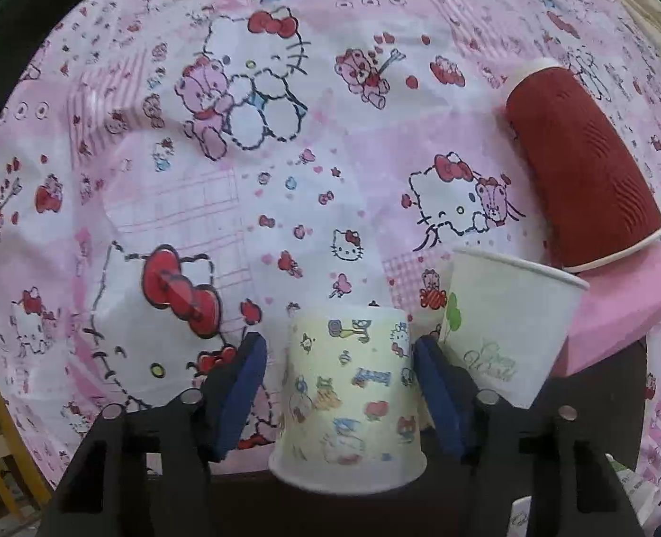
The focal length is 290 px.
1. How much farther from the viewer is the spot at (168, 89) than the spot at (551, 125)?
roughly 3.2 cm
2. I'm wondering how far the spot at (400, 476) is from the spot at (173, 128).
roughly 22.6 cm
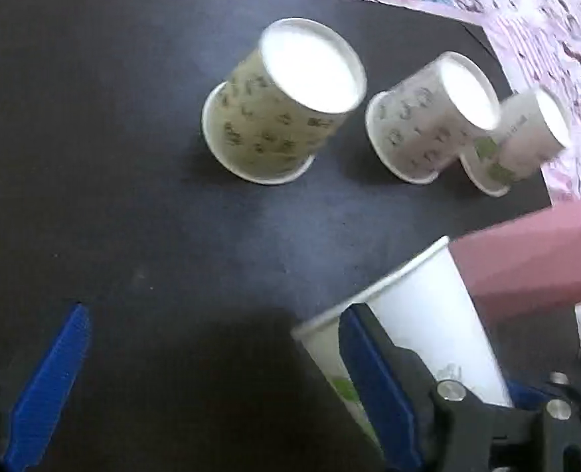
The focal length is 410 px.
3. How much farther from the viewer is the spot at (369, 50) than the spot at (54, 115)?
roughly 10.8 cm
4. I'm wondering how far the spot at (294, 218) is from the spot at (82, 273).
roughly 12.0 cm
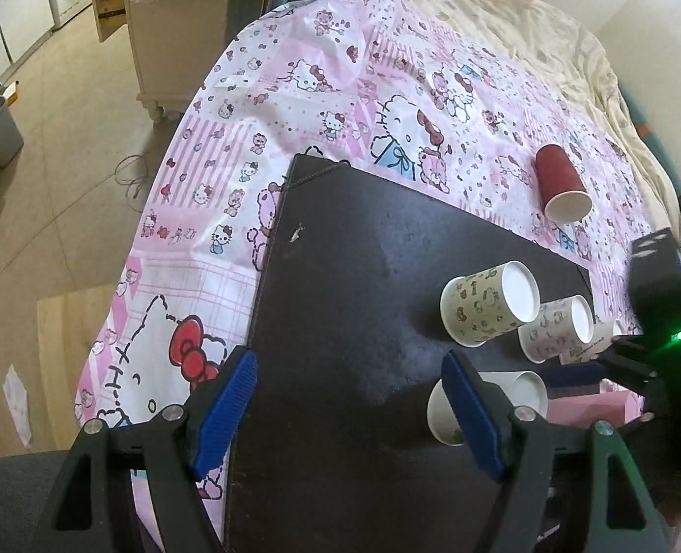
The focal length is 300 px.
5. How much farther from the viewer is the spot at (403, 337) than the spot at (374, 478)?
roughly 4.9 cm
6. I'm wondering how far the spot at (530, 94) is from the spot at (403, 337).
roughly 70.3 cm
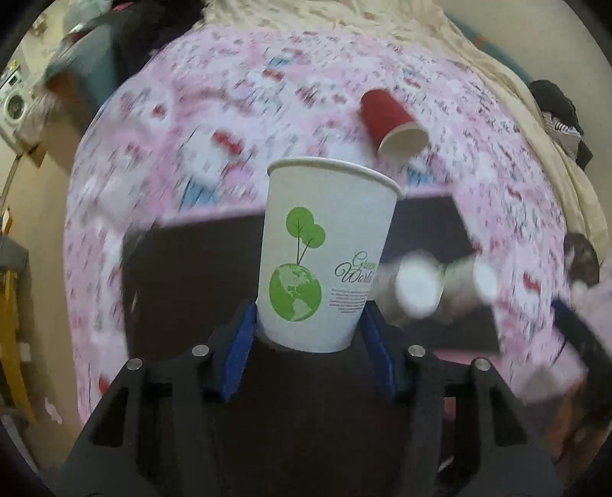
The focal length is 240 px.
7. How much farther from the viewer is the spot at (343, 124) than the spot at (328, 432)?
roughly 15.9 cm
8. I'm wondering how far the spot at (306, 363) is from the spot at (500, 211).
roughly 42.5 cm
